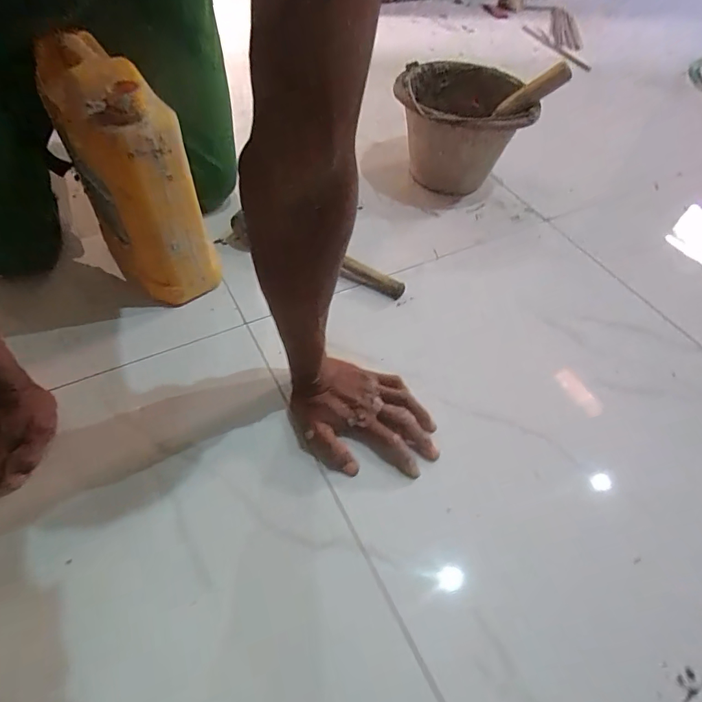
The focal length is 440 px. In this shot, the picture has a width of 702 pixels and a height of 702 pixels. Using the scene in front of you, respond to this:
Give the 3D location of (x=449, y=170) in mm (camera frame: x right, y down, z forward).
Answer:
(194, -354, 866)

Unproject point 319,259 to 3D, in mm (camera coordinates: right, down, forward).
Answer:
(-26, -76, 365)

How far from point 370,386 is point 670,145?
136.7 cm

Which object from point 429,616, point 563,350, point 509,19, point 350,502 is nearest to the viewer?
point 429,616

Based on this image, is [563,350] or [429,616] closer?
[429,616]

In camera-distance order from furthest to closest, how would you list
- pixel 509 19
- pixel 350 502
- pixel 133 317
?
pixel 509 19 → pixel 133 317 → pixel 350 502

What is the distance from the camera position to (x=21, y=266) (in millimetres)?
698

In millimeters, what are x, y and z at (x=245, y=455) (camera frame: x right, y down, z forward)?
(-128, 126, 531)

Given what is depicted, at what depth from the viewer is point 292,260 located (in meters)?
0.371

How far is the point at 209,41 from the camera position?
640mm

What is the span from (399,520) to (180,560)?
23.6 centimetres

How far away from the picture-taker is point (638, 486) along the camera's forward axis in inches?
22.30

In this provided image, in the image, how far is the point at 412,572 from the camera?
468 millimetres

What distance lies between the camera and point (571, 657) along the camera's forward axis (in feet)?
1.449

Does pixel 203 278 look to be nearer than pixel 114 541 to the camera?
No

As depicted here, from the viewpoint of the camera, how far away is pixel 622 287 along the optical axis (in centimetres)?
76.2

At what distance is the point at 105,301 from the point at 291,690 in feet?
2.198

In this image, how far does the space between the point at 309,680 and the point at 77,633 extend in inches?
8.76

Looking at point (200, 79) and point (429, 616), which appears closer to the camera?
point (429, 616)

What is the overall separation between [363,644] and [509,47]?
1827mm

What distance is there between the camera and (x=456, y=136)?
79.3cm

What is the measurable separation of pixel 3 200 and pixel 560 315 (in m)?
0.899

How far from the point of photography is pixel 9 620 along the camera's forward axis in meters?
0.412
